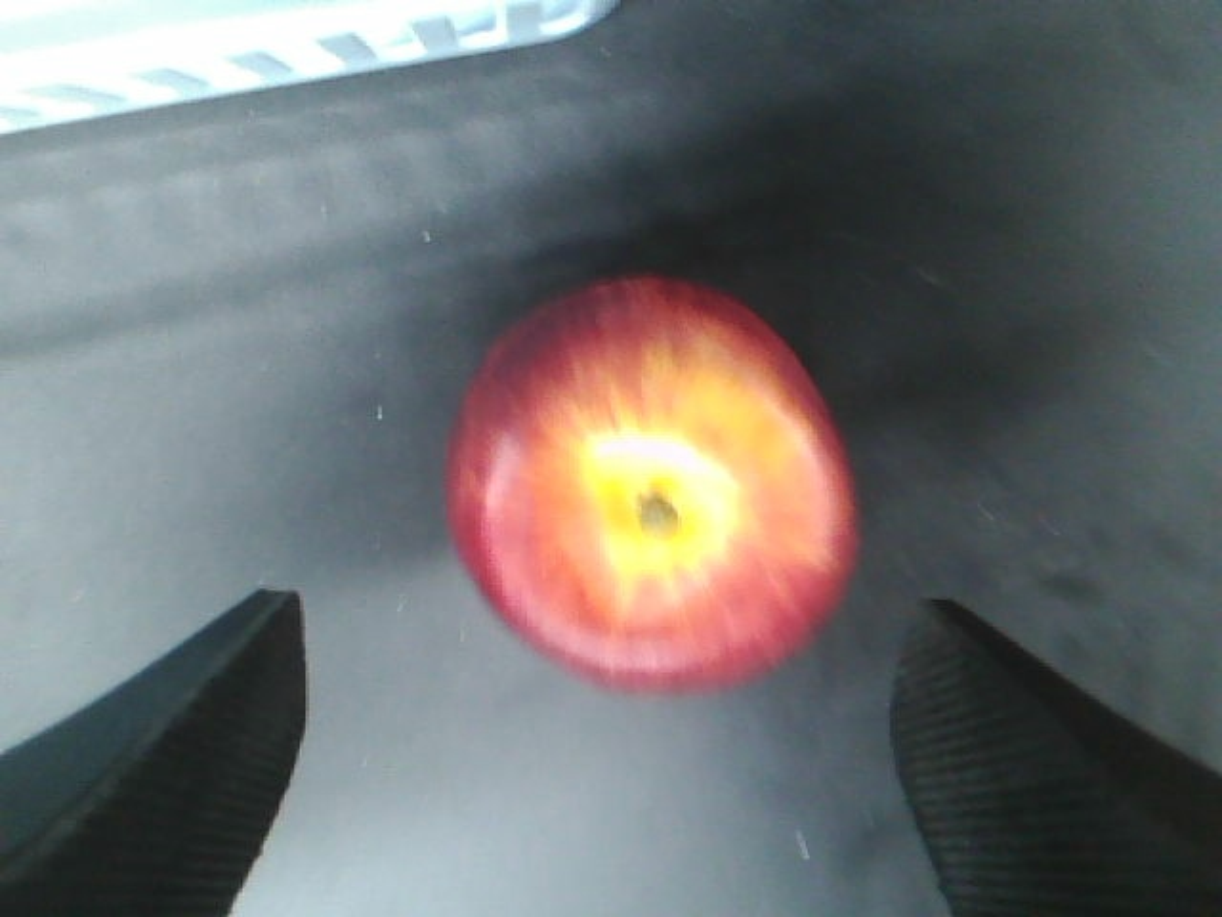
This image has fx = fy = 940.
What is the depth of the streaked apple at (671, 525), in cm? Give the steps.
Physical size ≈ 7.9 cm
Edges: (539, 310), (761, 672)
Apparent size = √((761 − 539)² + (672 − 310)²) = 425 px
Depth = focal length × physical size ÷ apparent size = 940 × 7.9 ÷ 425 = 17.5 cm
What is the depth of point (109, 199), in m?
0.21
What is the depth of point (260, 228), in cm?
21.0
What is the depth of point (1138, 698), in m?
0.26
